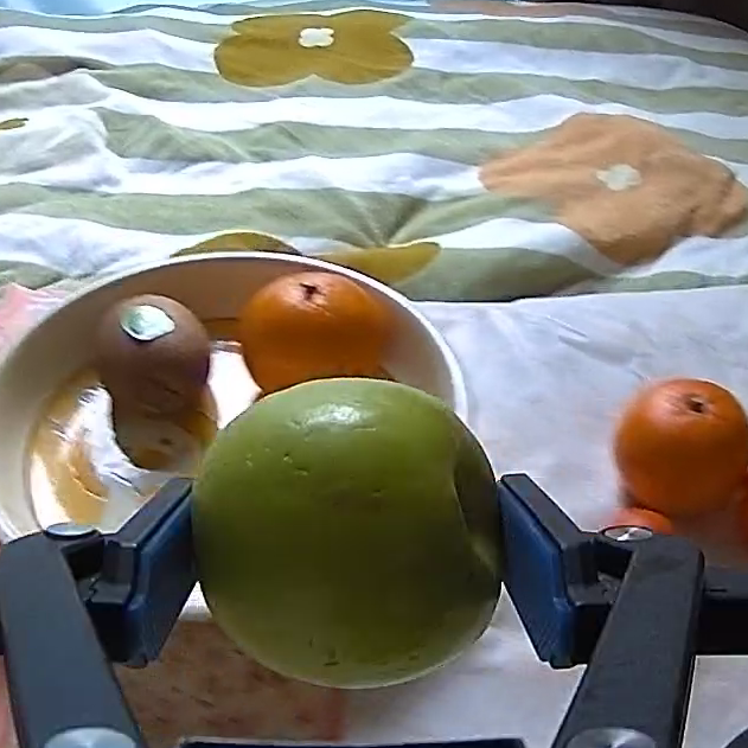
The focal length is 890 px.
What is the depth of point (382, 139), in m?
0.98
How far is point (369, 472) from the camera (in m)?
0.12
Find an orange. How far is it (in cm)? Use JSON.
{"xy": [317, 328], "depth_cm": 35.4}
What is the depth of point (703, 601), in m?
0.09
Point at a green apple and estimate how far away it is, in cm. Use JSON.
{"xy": [346, 529], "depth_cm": 11.9}
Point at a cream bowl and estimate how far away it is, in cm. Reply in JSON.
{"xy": [14, 422], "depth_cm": 35.1}
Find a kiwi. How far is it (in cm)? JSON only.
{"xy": [153, 349], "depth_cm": 35.6}
